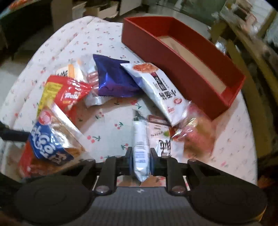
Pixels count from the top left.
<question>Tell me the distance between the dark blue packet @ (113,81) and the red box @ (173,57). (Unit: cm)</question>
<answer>11.4 centimeters</answer>
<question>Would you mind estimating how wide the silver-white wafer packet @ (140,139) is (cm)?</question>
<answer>1.6 centimeters</answer>
